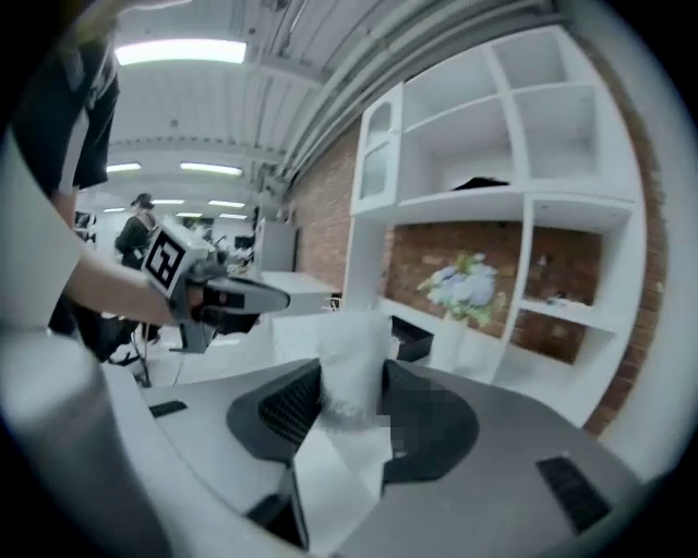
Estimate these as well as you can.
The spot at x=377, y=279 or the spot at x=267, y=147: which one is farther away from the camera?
The spot at x=267, y=147.
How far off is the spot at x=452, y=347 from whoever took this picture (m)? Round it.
0.4 m.
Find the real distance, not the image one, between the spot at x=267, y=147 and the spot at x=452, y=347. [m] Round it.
3.7 m.
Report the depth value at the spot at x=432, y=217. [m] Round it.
0.6 m.
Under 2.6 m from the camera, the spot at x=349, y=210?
Yes.
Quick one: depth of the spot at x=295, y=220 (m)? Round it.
3.0 m.
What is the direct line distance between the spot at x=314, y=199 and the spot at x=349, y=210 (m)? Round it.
1.0 m.
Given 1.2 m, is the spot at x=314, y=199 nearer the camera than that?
No.
